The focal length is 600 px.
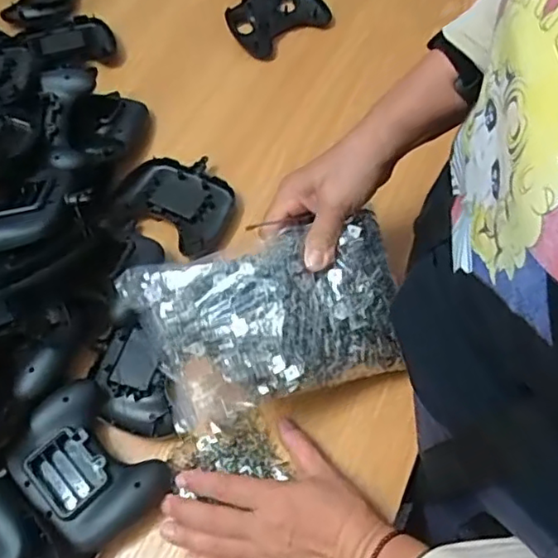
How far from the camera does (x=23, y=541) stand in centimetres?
41.6

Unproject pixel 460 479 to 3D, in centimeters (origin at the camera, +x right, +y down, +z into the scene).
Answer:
(12.5, 13.7, 41.5)

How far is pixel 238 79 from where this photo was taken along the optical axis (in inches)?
28.49

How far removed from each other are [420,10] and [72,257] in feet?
1.839

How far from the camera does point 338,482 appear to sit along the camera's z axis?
0.442 meters

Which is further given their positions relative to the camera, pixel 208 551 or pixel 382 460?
pixel 382 460

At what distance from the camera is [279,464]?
487mm

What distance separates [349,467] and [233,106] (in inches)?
16.88

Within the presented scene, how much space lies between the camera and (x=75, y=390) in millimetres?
488

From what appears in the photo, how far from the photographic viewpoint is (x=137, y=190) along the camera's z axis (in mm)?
621

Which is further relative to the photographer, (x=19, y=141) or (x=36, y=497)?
(x=19, y=141)

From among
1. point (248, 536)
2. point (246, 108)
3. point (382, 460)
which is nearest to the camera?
point (248, 536)

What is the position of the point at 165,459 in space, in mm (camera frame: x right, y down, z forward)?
(-91, 146, 488)

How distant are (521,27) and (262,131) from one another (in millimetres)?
470

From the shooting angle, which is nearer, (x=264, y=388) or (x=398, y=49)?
(x=264, y=388)

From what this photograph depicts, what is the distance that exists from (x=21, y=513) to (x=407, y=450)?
0.961 feet

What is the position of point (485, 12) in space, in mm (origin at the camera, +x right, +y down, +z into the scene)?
(147, -189, 420)

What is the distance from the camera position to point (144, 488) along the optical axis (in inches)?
17.91

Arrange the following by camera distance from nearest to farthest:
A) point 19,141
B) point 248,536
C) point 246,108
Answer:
point 248,536
point 19,141
point 246,108

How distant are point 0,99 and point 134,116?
0.135 meters

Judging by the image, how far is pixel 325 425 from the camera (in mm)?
502

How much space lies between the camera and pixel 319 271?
0.456 metres

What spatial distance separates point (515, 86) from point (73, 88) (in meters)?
0.512
